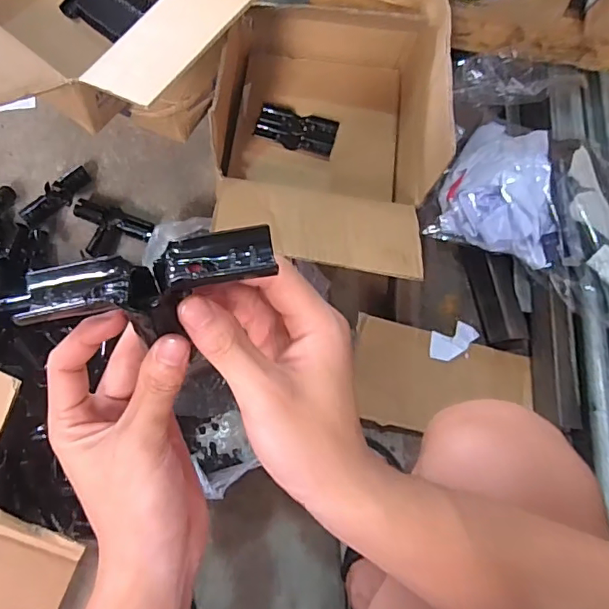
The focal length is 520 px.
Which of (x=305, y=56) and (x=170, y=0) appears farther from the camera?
(x=305, y=56)

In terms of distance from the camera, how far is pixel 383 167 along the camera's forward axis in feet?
2.76

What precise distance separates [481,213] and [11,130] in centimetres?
77.7

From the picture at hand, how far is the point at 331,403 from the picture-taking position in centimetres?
26.1

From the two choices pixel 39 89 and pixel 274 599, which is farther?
pixel 274 599

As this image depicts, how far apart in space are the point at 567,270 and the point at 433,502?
607mm

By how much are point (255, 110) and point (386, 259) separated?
14.40 inches

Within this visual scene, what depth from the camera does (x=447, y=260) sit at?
2.860 ft

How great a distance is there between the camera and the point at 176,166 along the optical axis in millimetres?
820

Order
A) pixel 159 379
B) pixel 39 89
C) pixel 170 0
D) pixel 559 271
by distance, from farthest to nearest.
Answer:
pixel 559 271 > pixel 170 0 > pixel 39 89 > pixel 159 379

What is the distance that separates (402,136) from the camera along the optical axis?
84.7cm

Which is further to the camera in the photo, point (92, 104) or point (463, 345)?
point (463, 345)

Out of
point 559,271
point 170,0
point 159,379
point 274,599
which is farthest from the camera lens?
point 559,271

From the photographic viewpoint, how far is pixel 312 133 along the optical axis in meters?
0.84

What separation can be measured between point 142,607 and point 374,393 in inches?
20.98

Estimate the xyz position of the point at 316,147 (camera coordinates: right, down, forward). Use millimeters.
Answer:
(12, -260, 836)

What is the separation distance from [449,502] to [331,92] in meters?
0.73

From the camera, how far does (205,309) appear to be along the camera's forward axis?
0.795ft

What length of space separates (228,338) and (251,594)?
1.945ft

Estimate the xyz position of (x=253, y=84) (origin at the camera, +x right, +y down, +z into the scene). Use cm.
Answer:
(-9.1, -37.9, 84.5)

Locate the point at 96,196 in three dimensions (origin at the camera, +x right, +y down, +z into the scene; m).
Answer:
(-0.356, -0.187, 0.810)

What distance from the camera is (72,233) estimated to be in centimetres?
77.6

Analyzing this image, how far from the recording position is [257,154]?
81.2 cm
